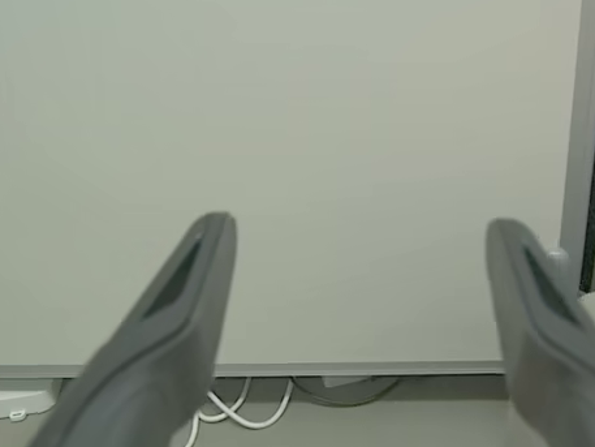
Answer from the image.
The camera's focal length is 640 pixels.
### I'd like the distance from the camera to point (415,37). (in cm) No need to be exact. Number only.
64

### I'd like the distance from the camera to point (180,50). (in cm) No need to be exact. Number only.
68

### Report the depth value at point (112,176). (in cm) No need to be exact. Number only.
76

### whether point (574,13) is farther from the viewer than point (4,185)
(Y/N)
N

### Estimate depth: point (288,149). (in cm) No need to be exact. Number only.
71

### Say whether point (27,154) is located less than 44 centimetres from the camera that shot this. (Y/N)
N

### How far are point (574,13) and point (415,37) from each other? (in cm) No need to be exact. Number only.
16

